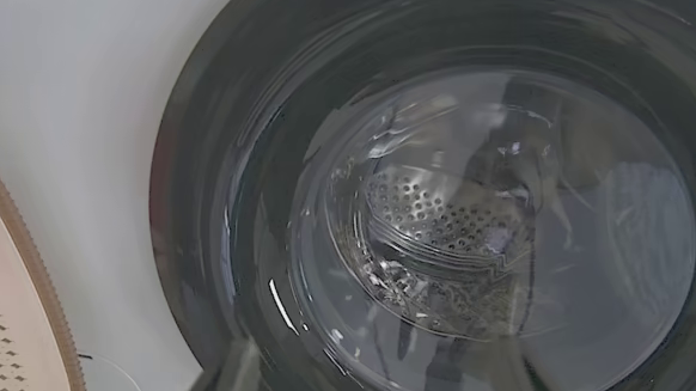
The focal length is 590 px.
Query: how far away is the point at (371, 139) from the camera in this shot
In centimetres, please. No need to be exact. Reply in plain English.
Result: Along the camera's viewing axis, the point at (371, 139) is 42 centimetres out.
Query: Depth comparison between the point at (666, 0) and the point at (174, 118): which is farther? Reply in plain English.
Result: Measured from the camera, the farther of the point at (666, 0) and the point at (174, 118) is the point at (174, 118).
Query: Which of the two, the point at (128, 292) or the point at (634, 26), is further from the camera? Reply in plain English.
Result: Of the pair the point at (128, 292) and the point at (634, 26), the one farther out is the point at (128, 292).
